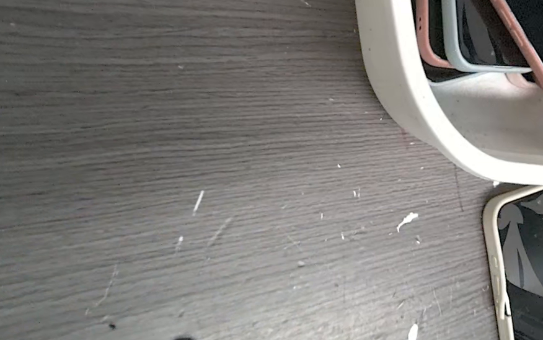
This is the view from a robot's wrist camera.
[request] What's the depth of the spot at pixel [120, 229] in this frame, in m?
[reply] Maybe 0.198 metres.
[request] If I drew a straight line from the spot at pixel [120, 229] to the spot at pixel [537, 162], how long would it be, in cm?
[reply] About 18.1 centimetres, straight-line.
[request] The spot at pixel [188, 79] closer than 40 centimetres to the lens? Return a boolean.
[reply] True
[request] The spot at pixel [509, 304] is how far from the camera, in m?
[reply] It's roughly 0.243 metres from the lens.
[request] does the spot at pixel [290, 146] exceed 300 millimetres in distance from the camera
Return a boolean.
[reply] False
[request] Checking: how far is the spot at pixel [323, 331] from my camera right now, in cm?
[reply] That's 22.0 centimetres.
